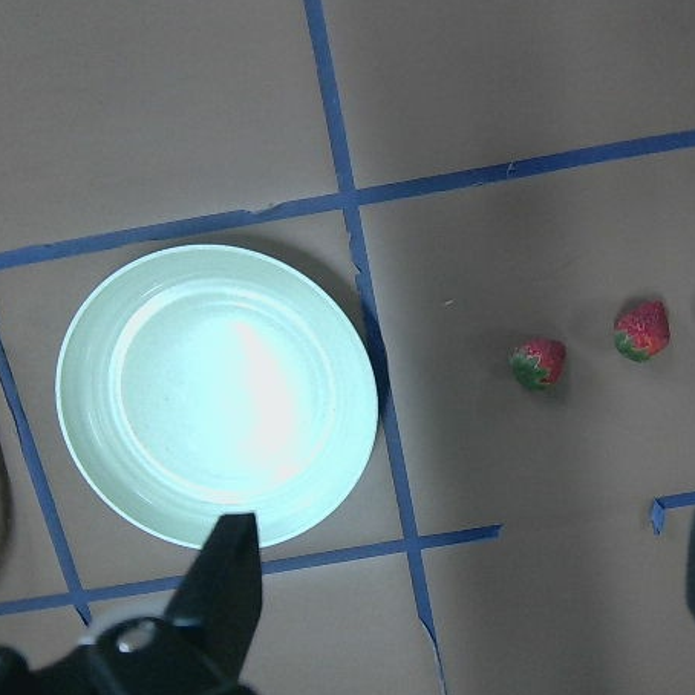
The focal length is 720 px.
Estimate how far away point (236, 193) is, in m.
0.431
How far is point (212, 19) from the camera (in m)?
0.406
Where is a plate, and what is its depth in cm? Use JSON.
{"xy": [218, 394], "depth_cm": 45.9}
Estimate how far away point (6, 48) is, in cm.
40.8
